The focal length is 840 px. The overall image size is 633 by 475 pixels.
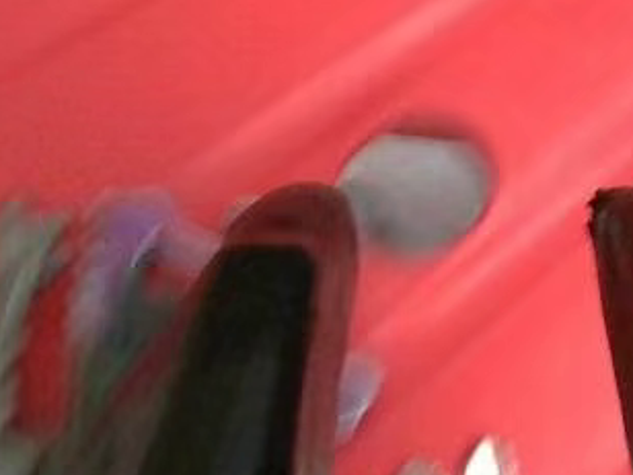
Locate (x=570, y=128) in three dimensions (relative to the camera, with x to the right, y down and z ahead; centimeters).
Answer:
(5.2, -2.2, 16.5)

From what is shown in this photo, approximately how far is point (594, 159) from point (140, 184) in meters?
0.090

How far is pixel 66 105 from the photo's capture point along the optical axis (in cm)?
16.9

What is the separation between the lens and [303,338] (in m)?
0.067

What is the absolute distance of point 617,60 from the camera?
170mm

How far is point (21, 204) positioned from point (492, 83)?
9.4cm

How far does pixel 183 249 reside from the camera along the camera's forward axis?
0.157m

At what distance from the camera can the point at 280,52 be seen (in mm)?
172

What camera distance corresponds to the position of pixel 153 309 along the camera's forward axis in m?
0.153

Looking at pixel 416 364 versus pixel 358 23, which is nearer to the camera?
pixel 416 364

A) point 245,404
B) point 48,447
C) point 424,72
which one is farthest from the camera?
point 424,72

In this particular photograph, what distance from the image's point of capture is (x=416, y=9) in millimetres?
175

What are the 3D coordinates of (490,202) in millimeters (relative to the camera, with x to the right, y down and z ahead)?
(34, -7, 160)

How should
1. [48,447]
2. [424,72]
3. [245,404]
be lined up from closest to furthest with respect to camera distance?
[245,404], [48,447], [424,72]

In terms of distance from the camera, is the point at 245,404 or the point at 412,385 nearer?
the point at 245,404

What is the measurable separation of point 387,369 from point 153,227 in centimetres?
5.0

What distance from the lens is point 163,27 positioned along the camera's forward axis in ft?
0.570

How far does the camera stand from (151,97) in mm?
169

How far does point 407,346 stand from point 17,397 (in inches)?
2.61

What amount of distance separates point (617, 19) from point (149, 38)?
3.95 inches

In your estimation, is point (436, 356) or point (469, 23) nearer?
point (436, 356)

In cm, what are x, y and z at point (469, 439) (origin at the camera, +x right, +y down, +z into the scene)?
(2.7, 3.5, 14.6)

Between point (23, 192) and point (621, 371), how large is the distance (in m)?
0.116
